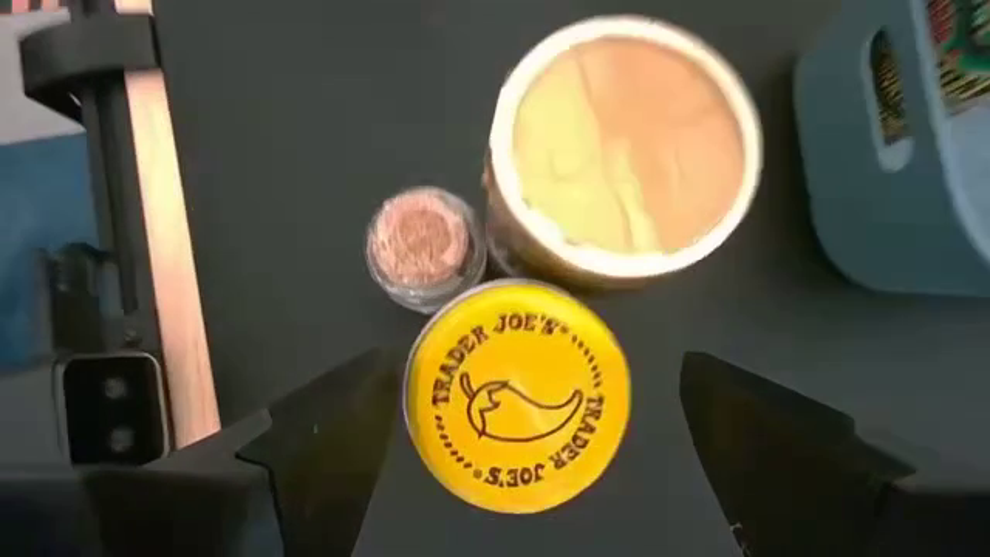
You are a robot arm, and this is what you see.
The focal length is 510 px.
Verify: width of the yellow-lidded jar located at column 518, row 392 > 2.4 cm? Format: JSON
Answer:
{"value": true}
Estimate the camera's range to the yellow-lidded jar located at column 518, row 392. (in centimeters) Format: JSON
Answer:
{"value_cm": 10.4}
